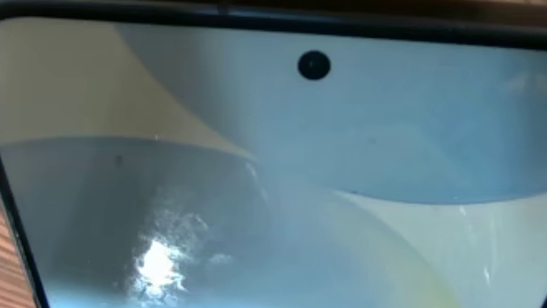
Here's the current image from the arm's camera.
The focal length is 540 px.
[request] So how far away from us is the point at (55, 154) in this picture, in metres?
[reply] ~0.065 meters
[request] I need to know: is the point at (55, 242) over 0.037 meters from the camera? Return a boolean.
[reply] true
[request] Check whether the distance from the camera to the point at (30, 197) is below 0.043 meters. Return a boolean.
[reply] false
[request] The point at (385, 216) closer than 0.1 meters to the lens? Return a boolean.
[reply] true
